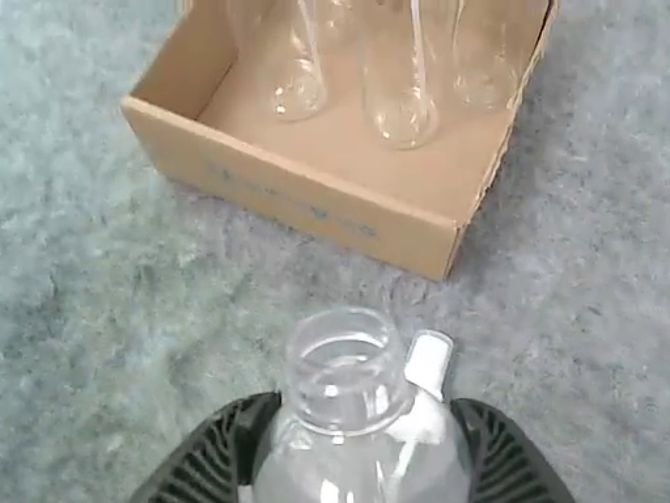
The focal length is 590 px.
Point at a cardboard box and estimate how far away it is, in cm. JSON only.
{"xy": [312, 215], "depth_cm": 27.1}
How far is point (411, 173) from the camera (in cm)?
30.8
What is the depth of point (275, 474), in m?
0.12
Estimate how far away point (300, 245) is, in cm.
29.1
